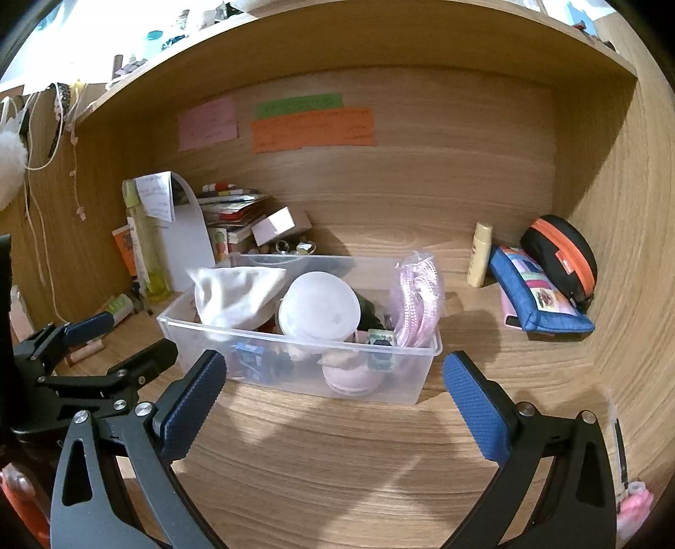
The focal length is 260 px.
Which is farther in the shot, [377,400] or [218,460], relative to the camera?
[377,400]

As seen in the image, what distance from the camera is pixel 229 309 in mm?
239

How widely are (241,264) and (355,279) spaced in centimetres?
16.0

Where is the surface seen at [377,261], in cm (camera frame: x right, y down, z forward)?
(5.4, -2.4, 31.3)

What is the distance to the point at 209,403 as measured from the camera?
3.31 inches

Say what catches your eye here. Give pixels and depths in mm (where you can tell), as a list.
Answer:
- clear plastic bin (423,370)
- pink coiled cable (418,296)
- blue pouch (536,296): 235 mm
- white cloth pouch (236,296): 243 mm
- white round lid (321,308): 209 mm
- cream tube (481,254): 344 mm

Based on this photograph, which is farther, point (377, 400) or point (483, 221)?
point (483, 221)

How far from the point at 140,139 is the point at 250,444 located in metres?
0.58

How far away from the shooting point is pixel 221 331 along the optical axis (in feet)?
0.66

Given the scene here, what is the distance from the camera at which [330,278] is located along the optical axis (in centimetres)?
22.5

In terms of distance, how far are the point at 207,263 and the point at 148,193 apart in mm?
149

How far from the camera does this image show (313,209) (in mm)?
428

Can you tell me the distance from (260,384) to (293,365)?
58mm

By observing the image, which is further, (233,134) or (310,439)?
(233,134)

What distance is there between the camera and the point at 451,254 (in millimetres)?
408

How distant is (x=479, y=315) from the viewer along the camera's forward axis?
31.3cm

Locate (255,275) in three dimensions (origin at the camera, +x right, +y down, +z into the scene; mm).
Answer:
(-77, -6, 253)

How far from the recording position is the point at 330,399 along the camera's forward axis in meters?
0.22
